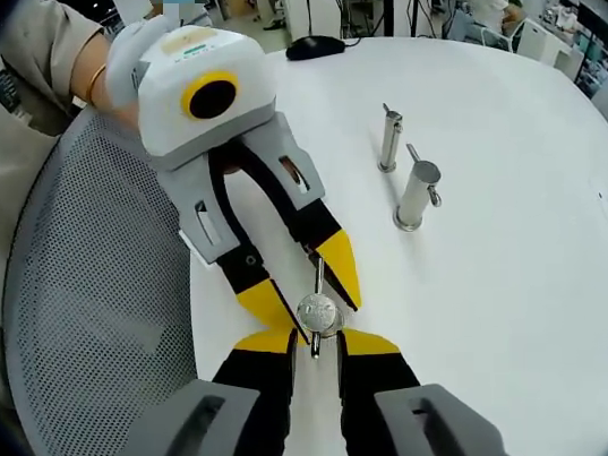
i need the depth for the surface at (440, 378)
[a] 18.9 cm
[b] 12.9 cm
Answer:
b
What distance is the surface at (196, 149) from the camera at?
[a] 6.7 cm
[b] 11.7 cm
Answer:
b
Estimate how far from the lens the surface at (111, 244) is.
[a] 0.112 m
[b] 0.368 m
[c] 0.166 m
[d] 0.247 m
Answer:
c
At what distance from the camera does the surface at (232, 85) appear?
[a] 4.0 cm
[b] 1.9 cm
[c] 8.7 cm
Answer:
c
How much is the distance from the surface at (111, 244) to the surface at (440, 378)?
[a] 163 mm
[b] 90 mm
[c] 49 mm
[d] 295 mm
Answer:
d
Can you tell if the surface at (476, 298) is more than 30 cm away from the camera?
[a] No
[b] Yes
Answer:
a
